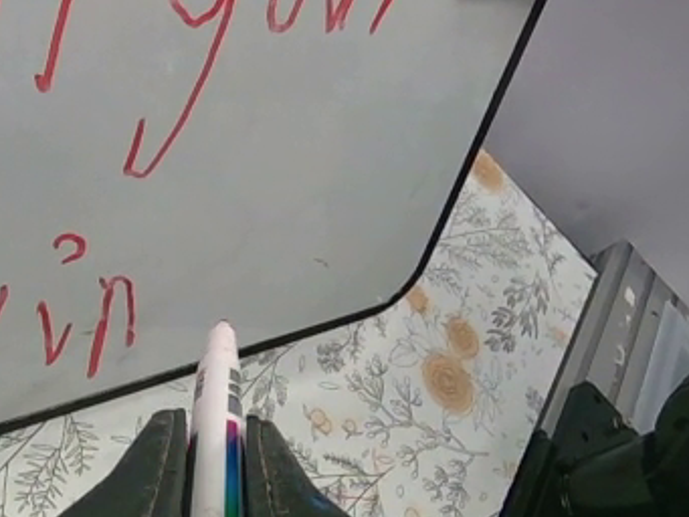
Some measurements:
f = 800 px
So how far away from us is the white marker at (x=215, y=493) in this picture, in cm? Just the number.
11.2
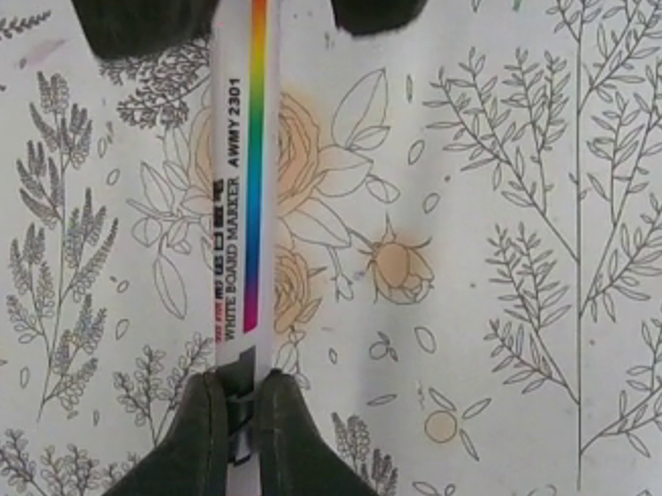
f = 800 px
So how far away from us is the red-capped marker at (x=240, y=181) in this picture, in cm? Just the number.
12.5
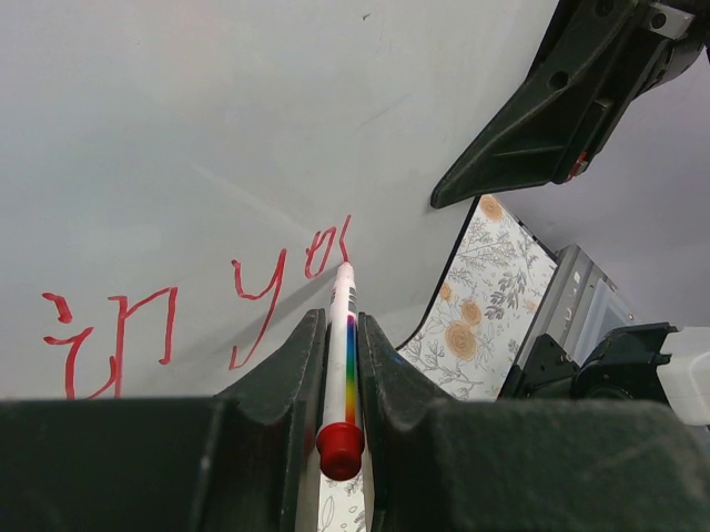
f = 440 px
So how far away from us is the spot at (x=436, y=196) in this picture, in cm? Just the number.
22.6
